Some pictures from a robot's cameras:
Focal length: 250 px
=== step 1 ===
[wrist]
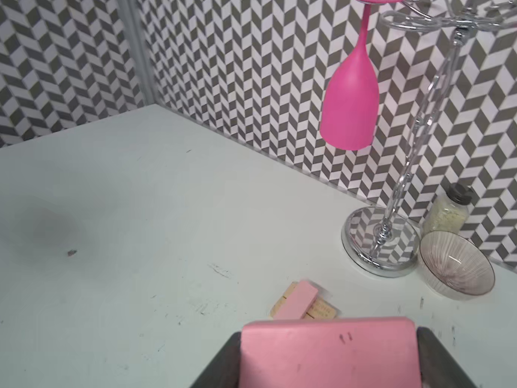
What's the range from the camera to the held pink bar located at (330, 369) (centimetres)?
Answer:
7.8 cm, roughly.
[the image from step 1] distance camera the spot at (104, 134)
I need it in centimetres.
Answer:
Maybe 67.6 cm.
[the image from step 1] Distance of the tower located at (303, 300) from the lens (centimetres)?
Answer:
31.6 cm or so.
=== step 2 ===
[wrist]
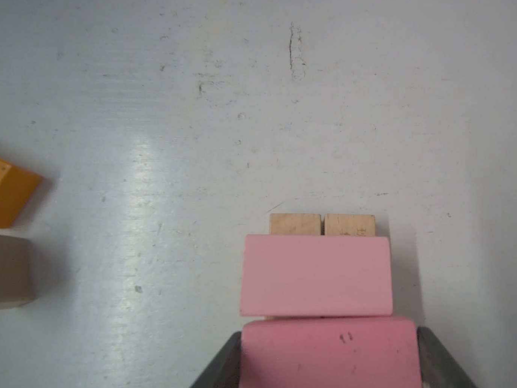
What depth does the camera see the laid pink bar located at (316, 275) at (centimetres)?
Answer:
I'd estimate 9.6 cm.
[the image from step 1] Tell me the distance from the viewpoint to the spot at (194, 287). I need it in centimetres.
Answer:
Maybe 37.3 cm.
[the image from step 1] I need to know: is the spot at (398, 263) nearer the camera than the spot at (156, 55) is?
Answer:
yes
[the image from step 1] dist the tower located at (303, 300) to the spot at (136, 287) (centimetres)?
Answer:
Around 22.3 cm.
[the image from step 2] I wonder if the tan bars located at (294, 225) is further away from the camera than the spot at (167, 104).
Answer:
no
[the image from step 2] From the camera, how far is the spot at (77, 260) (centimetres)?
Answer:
It's 14.9 cm away.
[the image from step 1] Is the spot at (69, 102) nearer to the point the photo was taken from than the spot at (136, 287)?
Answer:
no
